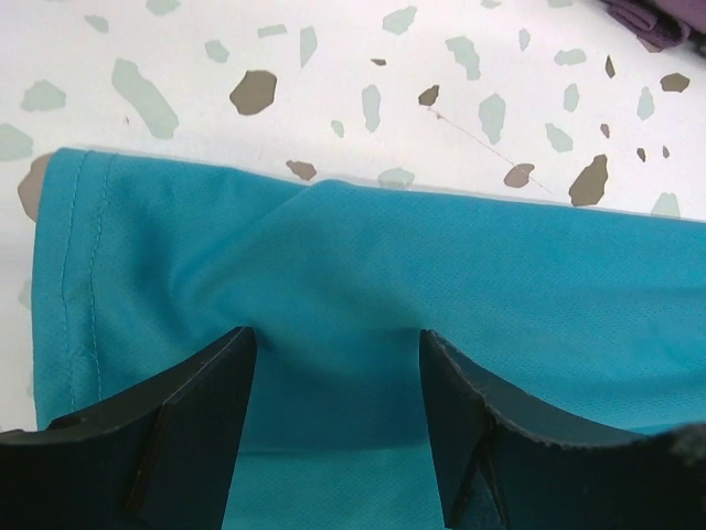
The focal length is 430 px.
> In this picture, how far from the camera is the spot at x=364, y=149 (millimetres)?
164 mm.
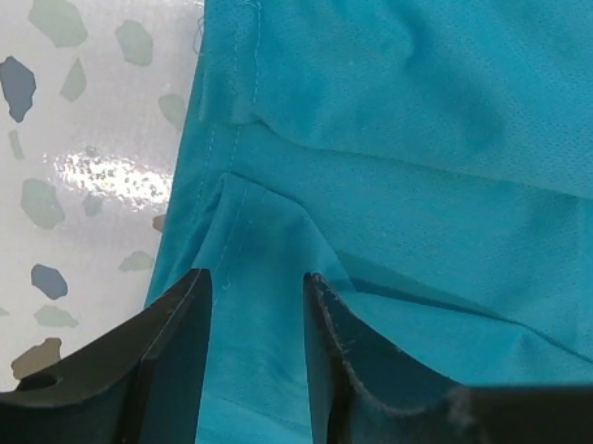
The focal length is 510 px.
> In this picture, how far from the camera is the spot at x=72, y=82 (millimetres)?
171 mm.
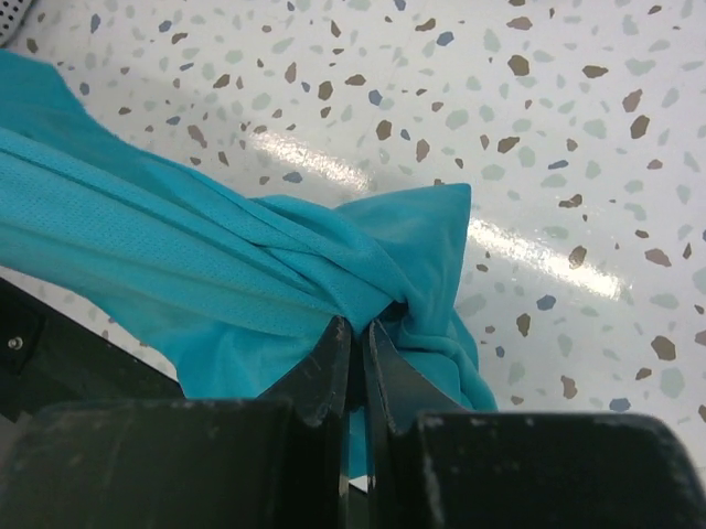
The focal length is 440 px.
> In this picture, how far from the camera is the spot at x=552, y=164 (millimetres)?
369 mm.
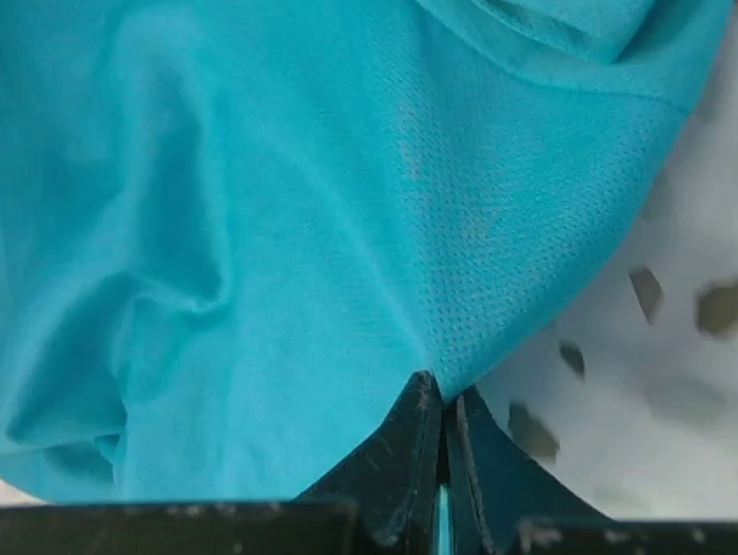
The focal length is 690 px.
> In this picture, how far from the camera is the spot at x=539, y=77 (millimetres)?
154 mm.
